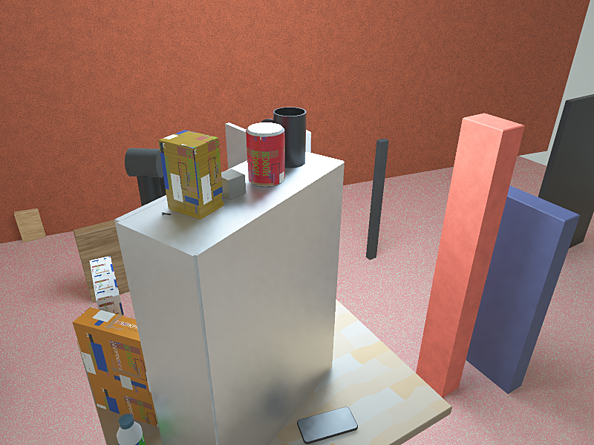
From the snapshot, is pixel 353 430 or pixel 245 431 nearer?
pixel 245 431

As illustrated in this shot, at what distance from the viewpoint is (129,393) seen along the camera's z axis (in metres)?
1.141

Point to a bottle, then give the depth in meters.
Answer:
(129, 432), 1.025 meters

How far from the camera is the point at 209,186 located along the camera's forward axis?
801 millimetres

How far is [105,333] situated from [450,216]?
143.0 centimetres

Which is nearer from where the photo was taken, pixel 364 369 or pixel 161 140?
pixel 161 140

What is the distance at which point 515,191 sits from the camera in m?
2.085

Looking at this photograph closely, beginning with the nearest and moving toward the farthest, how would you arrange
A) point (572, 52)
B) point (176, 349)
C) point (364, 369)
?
1. point (176, 349)
2. point (364, 369)
3. point (572, 52)

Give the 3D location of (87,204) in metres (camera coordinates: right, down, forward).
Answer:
(-1.632, -0.142, 3.656)

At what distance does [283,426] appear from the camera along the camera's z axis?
1.172 m

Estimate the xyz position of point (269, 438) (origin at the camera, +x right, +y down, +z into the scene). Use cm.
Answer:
(-6.5, 52.0, 112.4)

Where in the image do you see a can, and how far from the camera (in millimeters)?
(266, 154), 882 millimeters

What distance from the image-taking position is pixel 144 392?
111.7 centimetres

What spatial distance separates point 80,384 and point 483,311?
2.068 m

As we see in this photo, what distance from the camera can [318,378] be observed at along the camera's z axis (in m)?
1.284

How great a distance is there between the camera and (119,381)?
3.714 feet

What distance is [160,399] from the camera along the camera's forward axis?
3.249ft

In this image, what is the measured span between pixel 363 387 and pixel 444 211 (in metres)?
3.024

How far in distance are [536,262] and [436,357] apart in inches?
25.72
